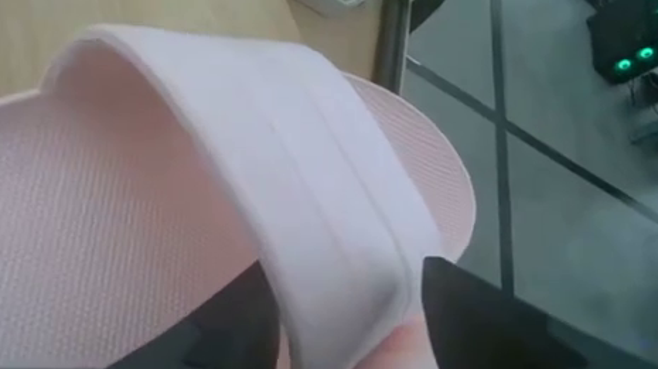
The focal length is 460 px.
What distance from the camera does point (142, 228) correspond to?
10.7 cm

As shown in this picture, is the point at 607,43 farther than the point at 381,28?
Yes

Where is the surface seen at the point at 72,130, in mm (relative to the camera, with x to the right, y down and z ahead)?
(-61, -13, 106)

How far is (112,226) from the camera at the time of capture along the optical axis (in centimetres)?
10.4

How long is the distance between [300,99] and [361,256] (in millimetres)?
41

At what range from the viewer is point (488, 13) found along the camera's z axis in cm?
236.7

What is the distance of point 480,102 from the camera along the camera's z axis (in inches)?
81.15

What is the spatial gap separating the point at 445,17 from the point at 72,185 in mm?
2243

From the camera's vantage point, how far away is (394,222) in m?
0.11

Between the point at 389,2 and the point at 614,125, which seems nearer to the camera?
the point at 389,2

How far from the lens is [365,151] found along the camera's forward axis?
120mm

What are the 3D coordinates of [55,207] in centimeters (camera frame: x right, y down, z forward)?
(-6.1, 0.5, 9.9)

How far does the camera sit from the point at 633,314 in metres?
2.16

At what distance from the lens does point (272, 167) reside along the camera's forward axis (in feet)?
0.30

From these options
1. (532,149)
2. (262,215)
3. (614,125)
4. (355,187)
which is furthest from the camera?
(614,125)

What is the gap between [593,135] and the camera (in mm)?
2534

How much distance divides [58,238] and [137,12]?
0.327 ft

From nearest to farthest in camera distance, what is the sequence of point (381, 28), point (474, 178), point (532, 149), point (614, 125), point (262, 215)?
1. point (262, 215)
2. point (381, 28)
3. point (474, 178)
4. point (532, 149)
5. point (614, 125)

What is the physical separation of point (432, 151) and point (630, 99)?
334.7cm

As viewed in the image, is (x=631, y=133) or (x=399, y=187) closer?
(x=399, y=187)

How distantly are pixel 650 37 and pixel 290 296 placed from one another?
3.33m

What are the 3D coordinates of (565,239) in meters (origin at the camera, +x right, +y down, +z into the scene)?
(1.033, 0.245, 2.065)

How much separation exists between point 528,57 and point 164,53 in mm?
2645
